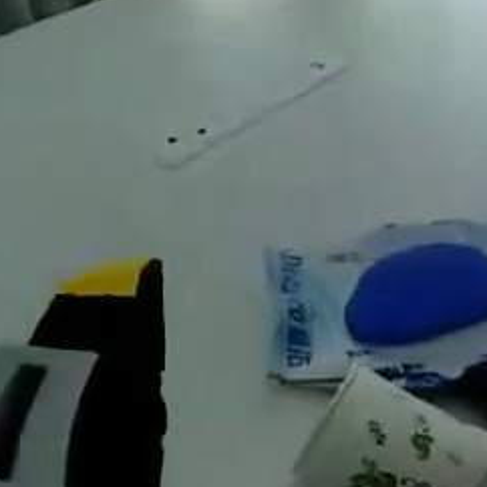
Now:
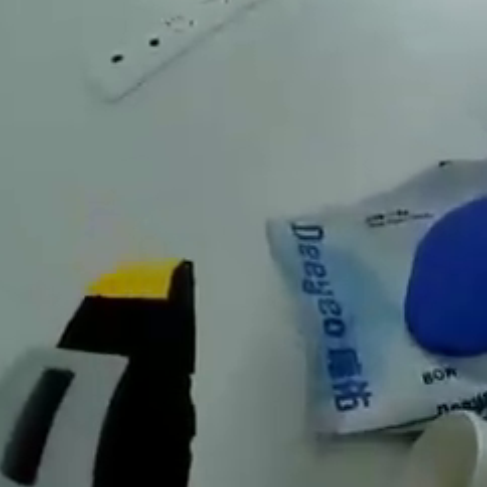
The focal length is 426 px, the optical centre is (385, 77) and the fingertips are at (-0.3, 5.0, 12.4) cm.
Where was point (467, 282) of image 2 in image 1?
[389, 299]
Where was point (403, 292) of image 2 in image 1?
[345, 303]
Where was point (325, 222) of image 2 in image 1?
[304, 255]
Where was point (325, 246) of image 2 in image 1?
[301, 269]
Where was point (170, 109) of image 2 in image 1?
[211, 178]
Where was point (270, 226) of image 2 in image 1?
[267, 250]
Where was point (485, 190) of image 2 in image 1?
[416, 243]
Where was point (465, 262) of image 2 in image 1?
[395, 288]
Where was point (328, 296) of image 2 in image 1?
[296, 297]
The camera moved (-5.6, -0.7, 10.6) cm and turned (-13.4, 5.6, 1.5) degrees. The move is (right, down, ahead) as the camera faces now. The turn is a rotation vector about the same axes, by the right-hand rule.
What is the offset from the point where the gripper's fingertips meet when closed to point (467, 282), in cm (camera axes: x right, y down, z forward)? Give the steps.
In image 1: (389, 299)
Lens distortion: too large to triangulate
Depth by eye ≈ 16.6 cm
Right of the camera ≈ 3.5 cm
Down from the camera ≈ 8.9 cm
Offset = (right, down, depth) − fingertips = (3.5, 8.9, 16.6) − (-0.3, 5.0, 12.4) = (3.8, 3.9, 4.2) cm
Would closing now pinch that exact spot? no
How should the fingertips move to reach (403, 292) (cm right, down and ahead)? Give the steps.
In image 1: (345, 303)
Lens distortion: too large to triangulate
Depth by eye ≈ 16.8 cm
Right of the camera ≈ 0.8 cm
Down from the camera ≈ 9.4 cm
Offset = (right, down, depth) − fingertips = (0.8, 9.4, 16.8) − (-0.3, 5.0, 12.4) = (1.1, 4.4, 4.4) cm
Would closing now pinch that exact spot? no
